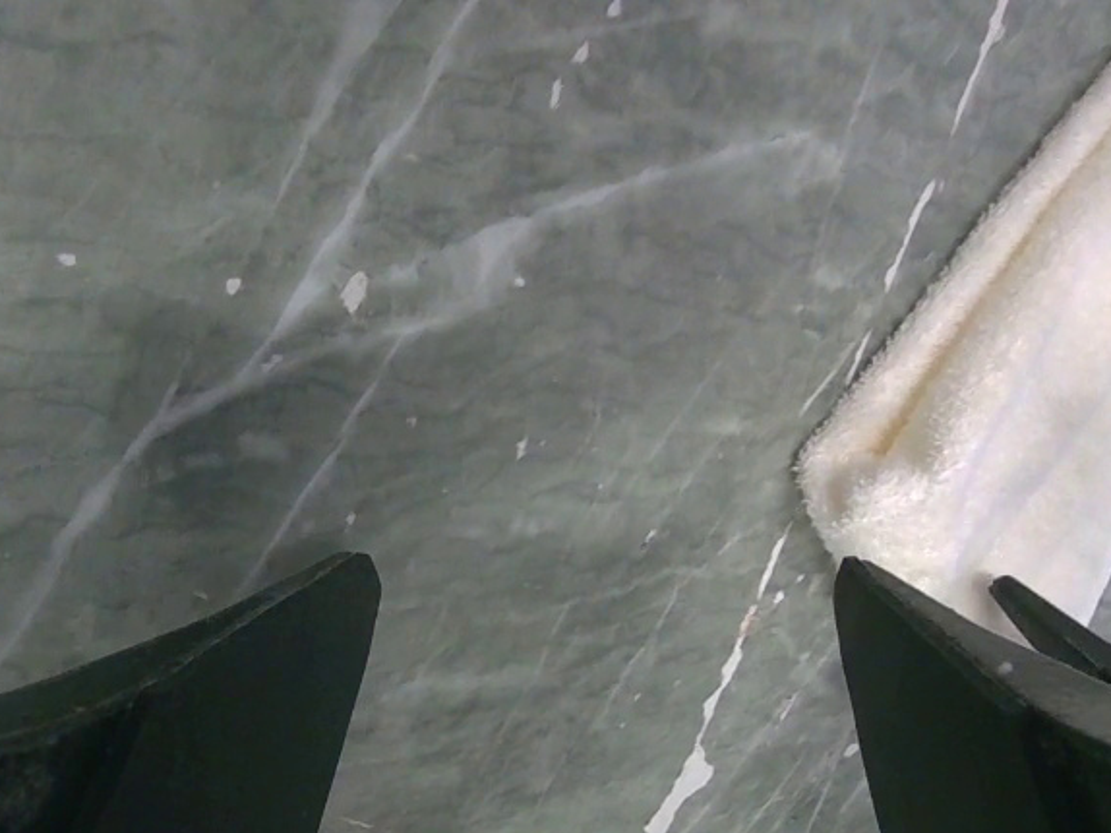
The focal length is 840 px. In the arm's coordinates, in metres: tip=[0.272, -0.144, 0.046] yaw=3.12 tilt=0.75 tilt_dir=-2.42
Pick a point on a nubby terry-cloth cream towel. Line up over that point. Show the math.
Nubby terry-cloth cream towel: pixel (995, 446)
Going straight down, the gripper lands at: (500, 485)
Offset right in the image ≈ 0.138 m
Offset up in the image ≈ -0.011 m (as if seen from straight overhead; perspective puts the point's pixel above the landing spot)
Image right, in the arm's axes = (cos(yaw), sin(yaw)) = (cos(3.12), sin(3.12)) = (-1.000, 0.022)
Image up, in the arm's axes = (-sin(yaw), cos(yaw)) = (-0.022, -1.000)
Move = offset right * image right + offset up * image up = 0.138 * (-1.000, 0.022) + (-0.011) * (-0.022, -1.000) = (-0.138, 0.014) m
Goal = tip + move = (0.272, -0.144) + (-0.138, 0.014) = (0.134, -0.130) m
Length of the move = sqrt((-0.138)^2 + 0.014^2) = 0.139 m
Lined up already (within 0.02 m)? 0.139 >= 0.02, so no
